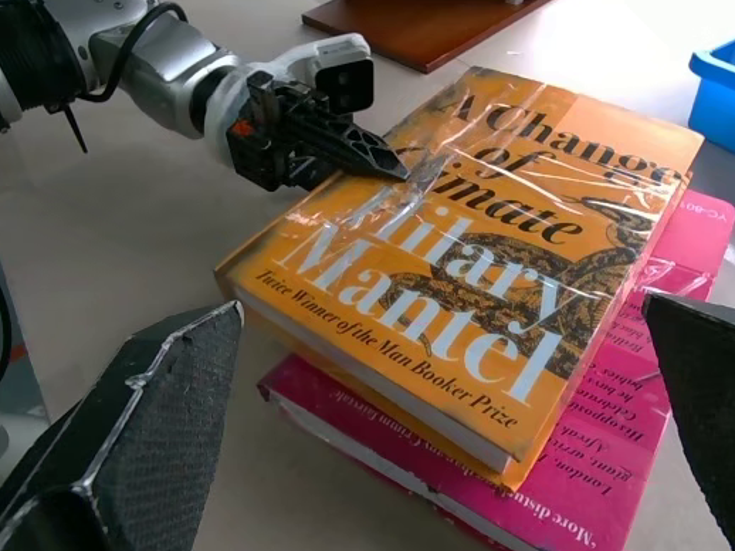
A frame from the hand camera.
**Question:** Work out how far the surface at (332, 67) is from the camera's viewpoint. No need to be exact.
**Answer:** About 341 millimeters

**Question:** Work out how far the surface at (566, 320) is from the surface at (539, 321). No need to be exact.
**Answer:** About 11 millimeters

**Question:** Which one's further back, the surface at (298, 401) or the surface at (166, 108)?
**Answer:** The surface at (166, 108)

